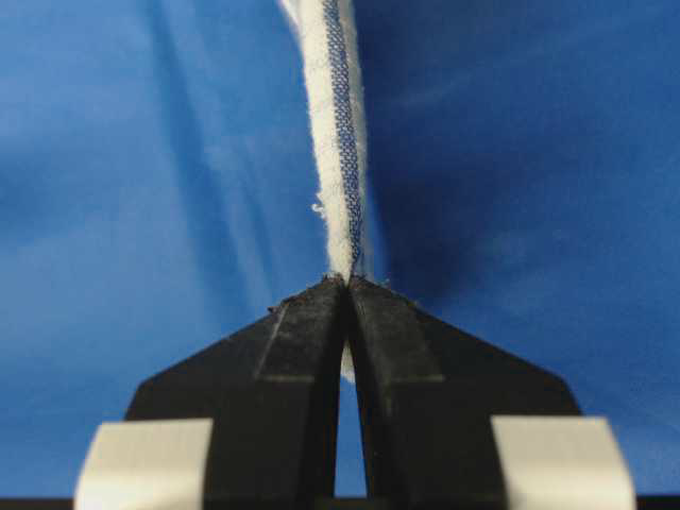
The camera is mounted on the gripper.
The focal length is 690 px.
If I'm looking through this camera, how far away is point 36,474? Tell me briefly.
Maybe 315 millimeters.
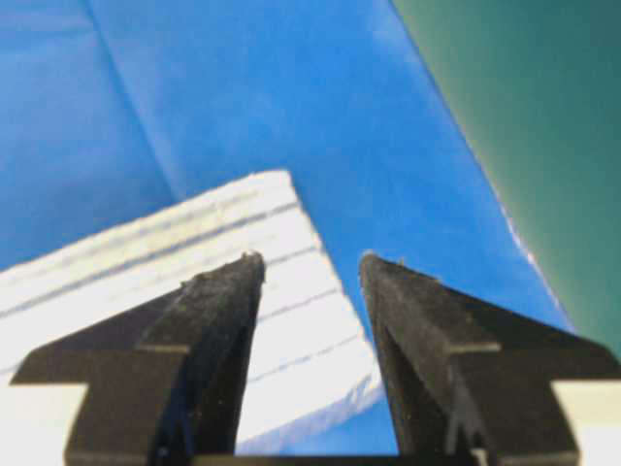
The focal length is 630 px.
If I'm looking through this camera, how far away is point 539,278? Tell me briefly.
Maybe 348 millimeters.
